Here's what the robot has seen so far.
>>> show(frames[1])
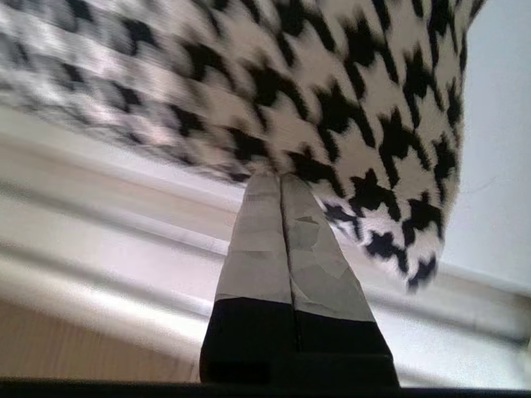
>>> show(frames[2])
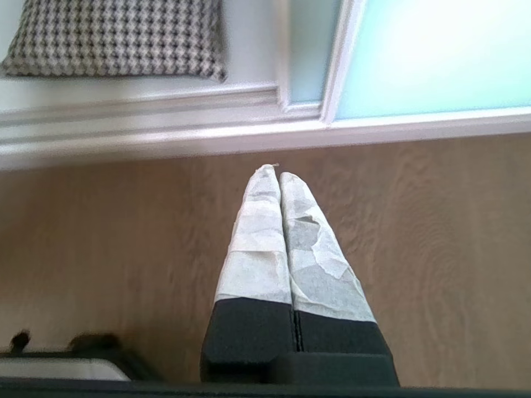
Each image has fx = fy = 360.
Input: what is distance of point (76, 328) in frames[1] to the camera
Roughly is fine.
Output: 30 cm
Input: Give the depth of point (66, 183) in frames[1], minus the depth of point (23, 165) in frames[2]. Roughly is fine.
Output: -51 cm
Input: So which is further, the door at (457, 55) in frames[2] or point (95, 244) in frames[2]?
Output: point (95, 244) in frames[2]
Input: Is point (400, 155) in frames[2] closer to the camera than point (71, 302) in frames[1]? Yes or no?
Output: no
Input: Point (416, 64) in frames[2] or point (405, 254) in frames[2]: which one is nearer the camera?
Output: point (416, 64) in frames[2]
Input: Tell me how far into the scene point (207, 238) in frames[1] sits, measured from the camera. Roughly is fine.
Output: 24 cm
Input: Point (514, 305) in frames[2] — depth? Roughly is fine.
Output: 68 cm
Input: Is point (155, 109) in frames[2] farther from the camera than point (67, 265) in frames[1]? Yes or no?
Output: yes
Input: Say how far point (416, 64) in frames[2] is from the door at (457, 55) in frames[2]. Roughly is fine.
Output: 5 cm
